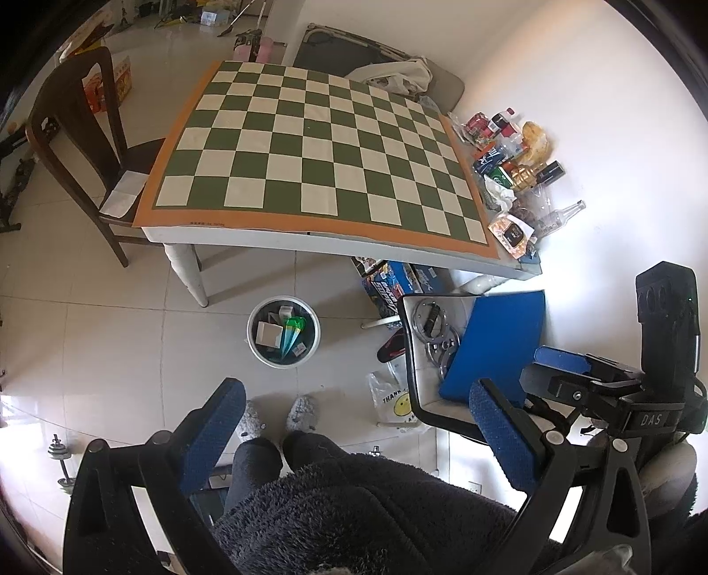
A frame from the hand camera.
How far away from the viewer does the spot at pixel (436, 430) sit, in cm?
About 130.9 centimetres.
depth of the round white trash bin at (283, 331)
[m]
About 0.908 metres.
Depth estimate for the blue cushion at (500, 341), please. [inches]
About 32.5 inches.
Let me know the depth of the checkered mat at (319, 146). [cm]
About 57.2 centimetres.
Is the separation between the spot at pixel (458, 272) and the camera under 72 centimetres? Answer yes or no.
No.
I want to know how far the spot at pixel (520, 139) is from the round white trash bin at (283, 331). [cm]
About 103.9 centimetres.
